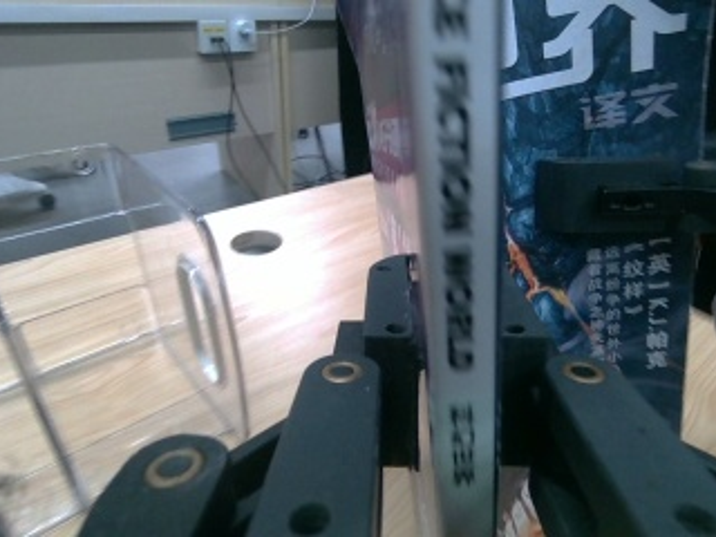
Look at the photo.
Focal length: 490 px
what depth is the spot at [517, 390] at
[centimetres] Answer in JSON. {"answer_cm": 7.6}
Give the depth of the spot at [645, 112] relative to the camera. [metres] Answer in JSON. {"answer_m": 0.151}
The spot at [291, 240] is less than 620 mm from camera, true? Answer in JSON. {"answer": true}
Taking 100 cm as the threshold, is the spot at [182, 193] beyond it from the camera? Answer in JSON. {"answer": true}
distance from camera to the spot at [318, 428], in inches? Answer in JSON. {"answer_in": 2.4}
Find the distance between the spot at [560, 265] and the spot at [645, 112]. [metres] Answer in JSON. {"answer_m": 0.056}
